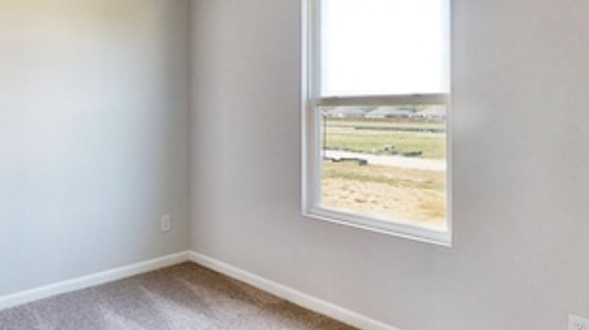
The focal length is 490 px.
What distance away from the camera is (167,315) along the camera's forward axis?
2.91 meters

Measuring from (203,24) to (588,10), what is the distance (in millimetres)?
2346

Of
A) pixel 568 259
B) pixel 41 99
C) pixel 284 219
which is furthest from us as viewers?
pixel 284 219

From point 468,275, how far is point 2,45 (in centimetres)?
277

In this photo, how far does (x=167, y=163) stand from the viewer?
370 centimetres

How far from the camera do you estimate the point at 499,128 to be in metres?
2.46

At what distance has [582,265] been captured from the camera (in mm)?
2336

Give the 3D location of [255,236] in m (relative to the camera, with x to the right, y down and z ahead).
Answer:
(-0.31, 0.48, 3.50)

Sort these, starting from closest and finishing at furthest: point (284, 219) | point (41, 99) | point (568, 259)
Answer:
point (568, 259)
point (41, 99)
point (284, 219)

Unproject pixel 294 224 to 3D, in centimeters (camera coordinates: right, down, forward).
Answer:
(-4, 37, 328)

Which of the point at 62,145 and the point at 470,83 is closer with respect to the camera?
the point at 470,83

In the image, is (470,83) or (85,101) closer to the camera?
(470,83)

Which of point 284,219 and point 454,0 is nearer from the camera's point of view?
point 454,0

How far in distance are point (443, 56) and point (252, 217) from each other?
1618 millimetres

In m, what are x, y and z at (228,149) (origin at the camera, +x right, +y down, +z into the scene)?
(-0.51, -0.12, 3.59)

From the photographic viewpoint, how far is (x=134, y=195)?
3.47 metres

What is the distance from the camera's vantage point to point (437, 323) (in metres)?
2.74

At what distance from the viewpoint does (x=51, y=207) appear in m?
2.95

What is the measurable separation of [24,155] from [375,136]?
2.11 metres

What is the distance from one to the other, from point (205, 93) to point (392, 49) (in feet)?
4.83

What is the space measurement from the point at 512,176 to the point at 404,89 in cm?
66

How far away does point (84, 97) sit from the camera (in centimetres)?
307

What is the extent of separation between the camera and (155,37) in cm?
350
